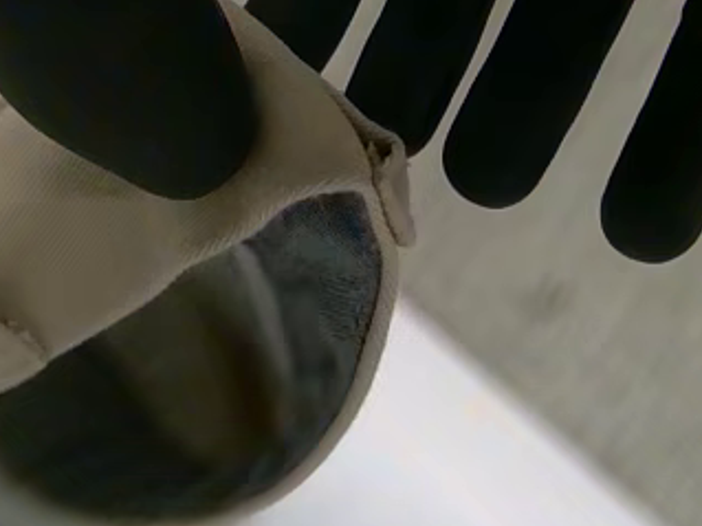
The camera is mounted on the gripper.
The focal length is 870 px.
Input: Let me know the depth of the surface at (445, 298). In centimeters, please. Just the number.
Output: 63.3
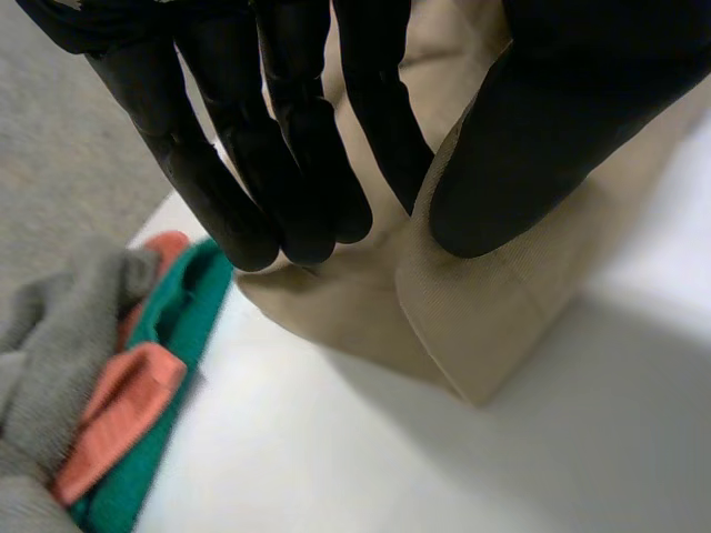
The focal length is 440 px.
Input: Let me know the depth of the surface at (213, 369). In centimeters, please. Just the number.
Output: 24.7
